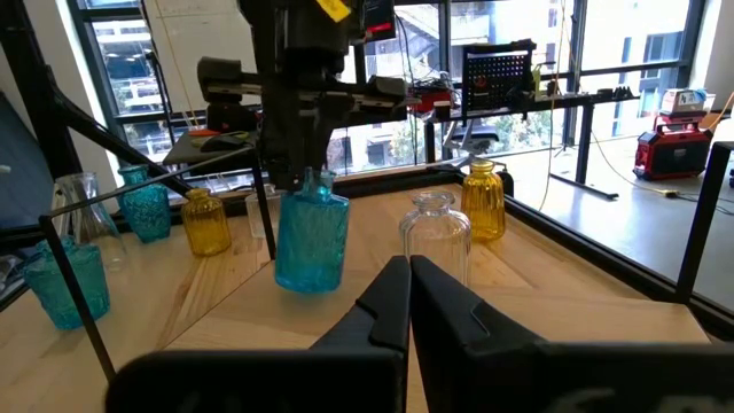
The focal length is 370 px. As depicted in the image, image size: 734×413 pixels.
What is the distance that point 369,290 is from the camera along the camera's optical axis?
0.265 feet

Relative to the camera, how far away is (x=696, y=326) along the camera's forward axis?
283 mm

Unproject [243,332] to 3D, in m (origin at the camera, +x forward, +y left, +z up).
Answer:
(0.322, 0.113, -0.108)

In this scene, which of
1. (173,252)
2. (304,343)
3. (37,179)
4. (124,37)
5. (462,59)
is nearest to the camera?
(304,343)

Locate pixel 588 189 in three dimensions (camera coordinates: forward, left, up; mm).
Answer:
(3178, -1833, 152)

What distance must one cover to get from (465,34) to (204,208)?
3604 mm

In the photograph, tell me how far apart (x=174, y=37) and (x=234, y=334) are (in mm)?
3263

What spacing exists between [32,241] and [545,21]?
13.898ft

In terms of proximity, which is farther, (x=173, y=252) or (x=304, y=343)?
(x=173, y=252)

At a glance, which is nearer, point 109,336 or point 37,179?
point 109,336

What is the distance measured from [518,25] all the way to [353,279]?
4.004m

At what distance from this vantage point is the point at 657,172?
327.6 centimetres

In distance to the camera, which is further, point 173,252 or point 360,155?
point 360,155

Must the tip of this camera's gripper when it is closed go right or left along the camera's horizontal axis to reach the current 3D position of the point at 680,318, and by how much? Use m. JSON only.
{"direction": "right", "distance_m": 0.232}

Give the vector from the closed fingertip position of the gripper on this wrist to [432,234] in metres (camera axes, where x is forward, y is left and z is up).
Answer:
(0.188, -0.036, -0.003)

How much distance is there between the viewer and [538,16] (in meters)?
3.643

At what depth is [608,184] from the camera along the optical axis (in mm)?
3298

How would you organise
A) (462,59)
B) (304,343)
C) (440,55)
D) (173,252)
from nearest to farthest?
1. (304,343)
2. (173,252)
3. (462,59)
4. (440,55)

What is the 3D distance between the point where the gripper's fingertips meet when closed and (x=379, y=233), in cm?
49.4

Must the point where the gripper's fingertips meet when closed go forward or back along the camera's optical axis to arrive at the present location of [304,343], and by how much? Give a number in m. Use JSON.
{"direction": "forward", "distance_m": 0.192}

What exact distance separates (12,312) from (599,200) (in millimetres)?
3374

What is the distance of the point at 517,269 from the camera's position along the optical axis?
466 millimetres

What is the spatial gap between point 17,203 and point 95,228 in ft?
8.442

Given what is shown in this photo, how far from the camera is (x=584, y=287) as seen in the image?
1.371ft

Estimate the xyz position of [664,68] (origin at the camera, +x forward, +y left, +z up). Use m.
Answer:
(3.873, -3.036, 1.459)

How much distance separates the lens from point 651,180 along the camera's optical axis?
3297mm

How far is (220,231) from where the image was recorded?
0.582 metres
